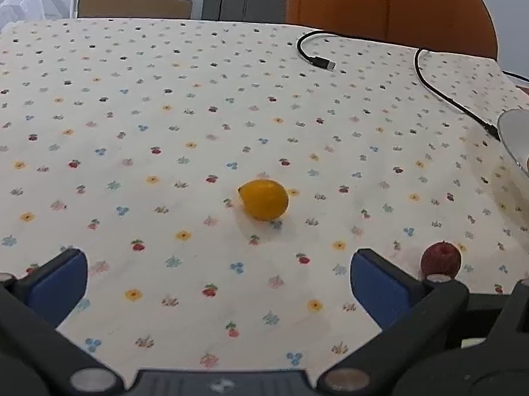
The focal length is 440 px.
how wide would u say the small yellow-orange citrus fruit at (264, 199) is
(Unit: cm)

2.7

Range to the small yellow-orange citrus fruit at (264, 199)? (Unit: cm)

23.4

